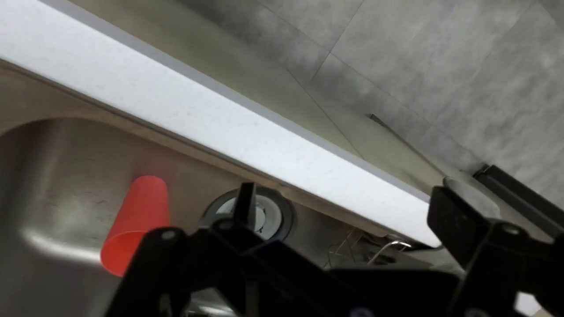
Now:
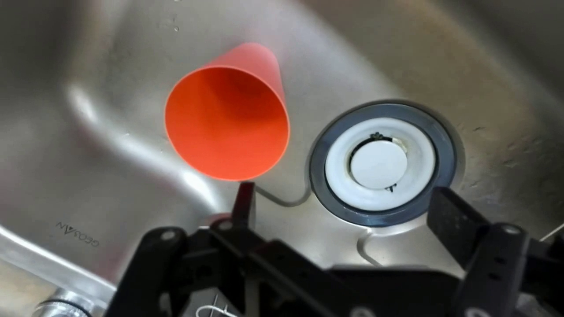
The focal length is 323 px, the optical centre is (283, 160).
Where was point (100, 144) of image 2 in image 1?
[46, 255]
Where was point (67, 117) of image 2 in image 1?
[19, 245]
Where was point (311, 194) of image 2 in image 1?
hidden
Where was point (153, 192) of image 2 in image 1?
[92, 278]
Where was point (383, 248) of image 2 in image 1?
hidden
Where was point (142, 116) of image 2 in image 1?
[75, 229]
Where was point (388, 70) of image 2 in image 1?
[236, 176]
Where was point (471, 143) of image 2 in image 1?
[296, 204]
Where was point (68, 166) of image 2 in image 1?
[28, 280]
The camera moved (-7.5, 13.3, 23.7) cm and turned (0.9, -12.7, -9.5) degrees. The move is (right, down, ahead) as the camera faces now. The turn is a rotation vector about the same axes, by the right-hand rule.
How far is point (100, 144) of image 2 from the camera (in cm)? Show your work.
Match in image 1: (46, 255)
Lens distortion: small
With the camera's turn undone = (46, 255) rotated by (-0.9, 12.7, 9.5) degrees = (131, 218)
Parallax in y = 218 − 144 = 74 px
Pixels from centre = 218 − 160 = 58 px
Depth = (focal length × move down − pixels from centre × move ahead) / parallax = (323 × 13.3 − 58 × 23.7) / 74 = (4295.9 − 1374.6) / 74 = 2921.3 / 74 = 39.5 cm
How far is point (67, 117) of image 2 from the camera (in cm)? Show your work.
Match in image 1: (19, 245)
Lens distortion: small
With the camera's turn undone = (19, 245) rotated by (-0.9, 12.7, 9.5) degrees = (112, 205)
Parallax in y = 205 − 117 = 88 px
Pixels from centre = 205 − 160 = 45 px
Depth = (focal length × move down − pixels from centre × move ahead) / parallax = (323 × 13.3 − 45 × 23.7) / 88 = (4295.9 − 1066.5) / 88 = 3229.4 / 88 = 36.7 cm
